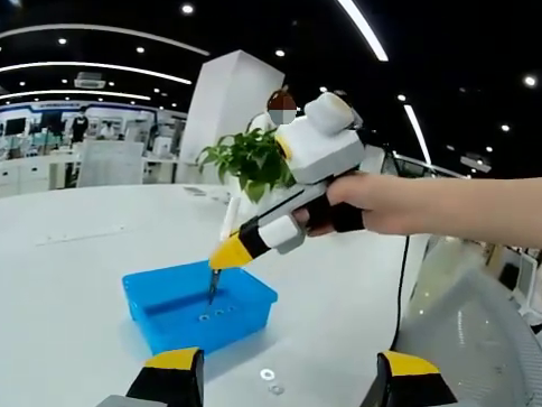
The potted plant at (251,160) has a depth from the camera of 753 millimeters.
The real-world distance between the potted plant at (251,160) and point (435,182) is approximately 627 millimeters.
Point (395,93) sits 3222 millimeters from the camera.
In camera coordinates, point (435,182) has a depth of 173 millimeters.
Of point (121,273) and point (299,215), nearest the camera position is point (299,215).
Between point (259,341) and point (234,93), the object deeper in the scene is point (234,93).
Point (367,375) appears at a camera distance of 215 millimeters.
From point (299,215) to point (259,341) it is 175 millimeters.
